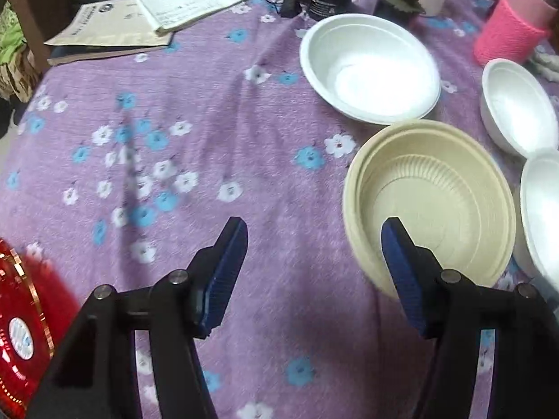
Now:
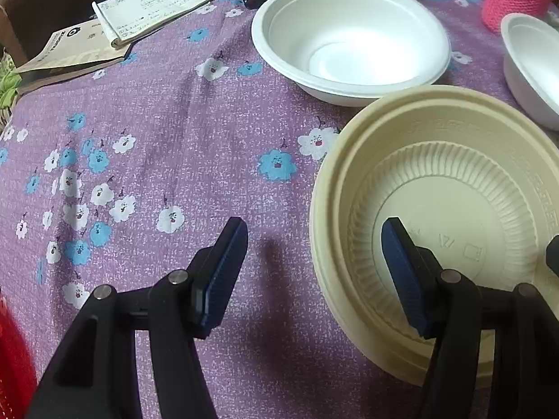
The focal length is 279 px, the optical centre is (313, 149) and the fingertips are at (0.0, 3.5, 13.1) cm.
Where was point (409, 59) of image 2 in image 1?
[409, 90]
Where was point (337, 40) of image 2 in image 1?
[357, 64]
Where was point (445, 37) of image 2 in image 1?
[439, 78]
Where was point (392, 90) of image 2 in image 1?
[397, 119]
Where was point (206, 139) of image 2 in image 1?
[255, 132]
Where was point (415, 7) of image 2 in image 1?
[421, 49]
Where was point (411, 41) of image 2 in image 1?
[414, 75]
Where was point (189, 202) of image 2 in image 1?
[244, 179]
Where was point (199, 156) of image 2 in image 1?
[250, 145]
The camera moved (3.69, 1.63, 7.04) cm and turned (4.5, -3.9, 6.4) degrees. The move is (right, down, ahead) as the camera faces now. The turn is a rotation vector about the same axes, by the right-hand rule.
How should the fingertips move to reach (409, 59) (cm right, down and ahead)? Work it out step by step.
Match in image 1: (409, 90)
Lens distortion: small
Corrected for the turn = (409, 90) rotated by (-4.5, 3.9, -6.4) degrees = (423, 100)
Parallax in y = 100 − 59 = 41 px
Pixels from centre = 100 − 149 = -49 px
Depth = (focal length × move down − pixels from centre × move ahead) / parallax = (279 × 1.63 − (-49) × 7.04) / 41 = (454.77 − (-344.96)) / 41 = 799.73 / 41 = 19.5 cm
Right of the camera ≈ 7.2 cm
Down from the camera ≈ -6.8 cm
From the fingertips = (right, down, depth) − fingertips = (7.2, -6.8, 19.5) − (0.0, 3.5, 13.1) = (7.2, -10.3, 6.4) cm
Between the fingers? no
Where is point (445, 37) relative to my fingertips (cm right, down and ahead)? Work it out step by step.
Match in image 1: (439, 78)
Lens distortion: too large to triangulate
Estimated depth ≈ 16.6 cm
Right of the camera ≈ 9.1 cm
Down from the camera ≈ -7.8 cm
From the fingertips = (right, down, depth) − fingertips = (9.1, -7.8, 16.6) − (0.0, 3.5, 13.1) = (9.1, -11.3, 3.5) cm
Between the fingers? no
